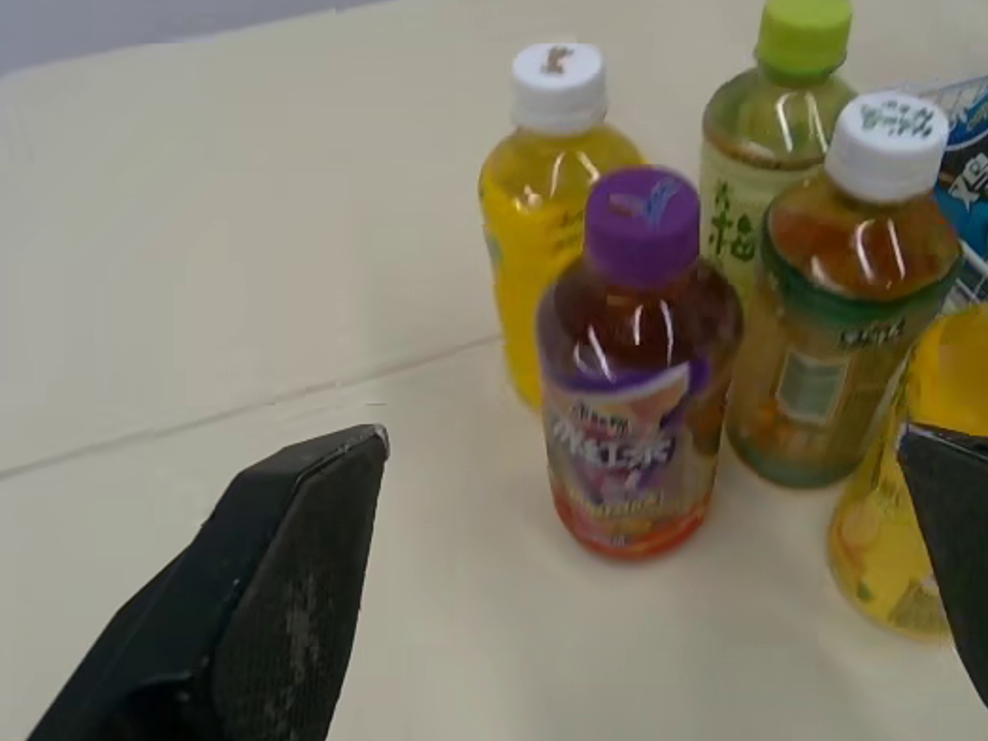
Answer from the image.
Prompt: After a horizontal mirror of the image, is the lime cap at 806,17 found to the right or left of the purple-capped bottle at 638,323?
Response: left

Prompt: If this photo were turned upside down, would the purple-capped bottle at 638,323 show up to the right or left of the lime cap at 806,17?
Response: right

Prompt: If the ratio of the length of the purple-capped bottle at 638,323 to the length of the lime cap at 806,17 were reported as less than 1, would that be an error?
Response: yes

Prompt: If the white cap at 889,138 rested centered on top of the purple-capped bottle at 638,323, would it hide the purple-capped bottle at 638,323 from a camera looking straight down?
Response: no

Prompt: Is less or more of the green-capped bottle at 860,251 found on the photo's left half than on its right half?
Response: less

